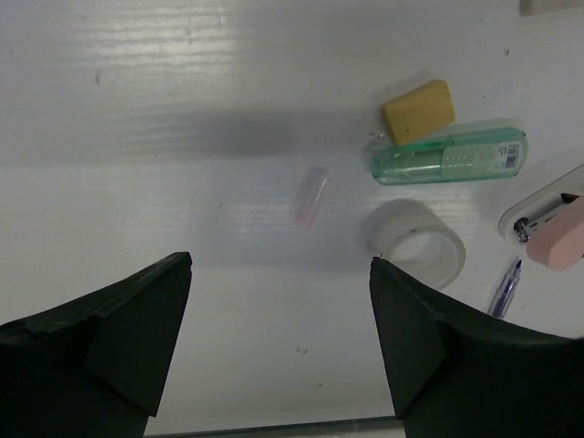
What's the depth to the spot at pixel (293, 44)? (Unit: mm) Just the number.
176

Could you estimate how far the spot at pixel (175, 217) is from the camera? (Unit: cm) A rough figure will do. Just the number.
21

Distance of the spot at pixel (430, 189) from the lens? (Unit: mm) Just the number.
214

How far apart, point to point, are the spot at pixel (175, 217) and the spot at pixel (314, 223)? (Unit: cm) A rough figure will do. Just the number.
8

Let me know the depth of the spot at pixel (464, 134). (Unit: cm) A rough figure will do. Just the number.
19

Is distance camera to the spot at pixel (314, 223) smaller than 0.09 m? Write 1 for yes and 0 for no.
0

